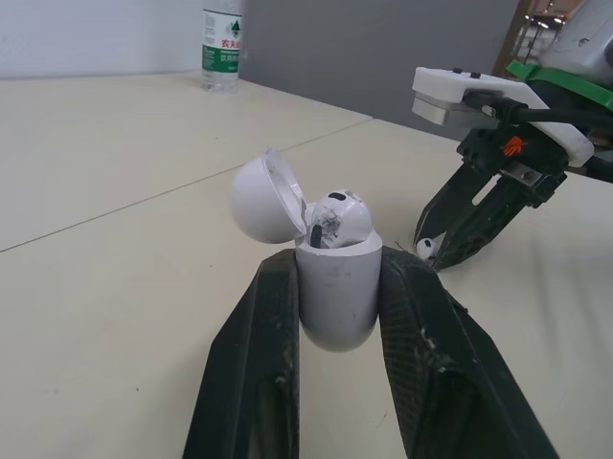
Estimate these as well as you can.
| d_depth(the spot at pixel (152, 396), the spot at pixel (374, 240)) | 80 millimeters |
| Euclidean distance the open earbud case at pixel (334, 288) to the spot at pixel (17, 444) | 143 millimeters |
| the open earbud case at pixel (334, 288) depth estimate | 81 millimeters |
